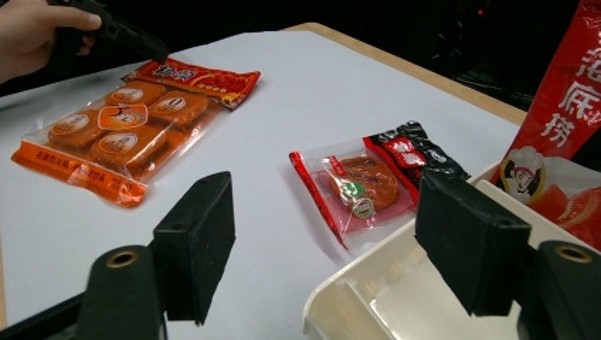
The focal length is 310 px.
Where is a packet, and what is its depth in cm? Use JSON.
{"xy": [102, 150], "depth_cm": 30.9}
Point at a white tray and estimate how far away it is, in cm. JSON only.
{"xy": [387, 299], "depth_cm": 21.7}
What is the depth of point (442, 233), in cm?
8.4
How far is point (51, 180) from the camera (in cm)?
30.8
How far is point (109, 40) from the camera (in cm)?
39.9
